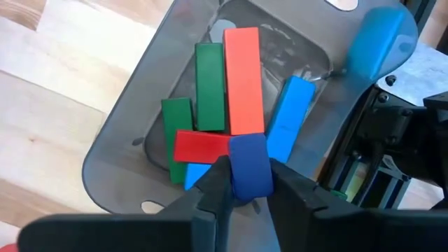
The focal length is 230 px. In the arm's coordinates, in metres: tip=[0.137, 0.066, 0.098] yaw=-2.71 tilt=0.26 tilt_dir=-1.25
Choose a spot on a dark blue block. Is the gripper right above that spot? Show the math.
Dark blue block: at (249, 164)
Going straight down, the gripper lands at: (248, 166)
Gap right in the picture ≈ -0.002 m
Gap up in the picture ≈ 0.005 m
Picture right, in the arm's axes = (cos(yaw), sin(yaw)) = (cos(-2.71), sin(-2.71)) = (-0.908, -0.418)
Picture up, in the arm's axes = (-sin(yaw), cos(yaw)) = (0.418, -0.908)
Move = gap right × picture right + gap up × picture up = -0.002 × (-0.908, -0.418) + 0.005 × (0.418, -0.908) = (0.004, -0.004) m
Goal = tip + move = (0.137, 0.066) + (0.004, -0.004) = (0.141, 0.062) m
Length of the move = √(0.004² + (-0.004)²) = 0.006 m
Lined up (within 0.02 m)? 0.006 < 0.02, so yes
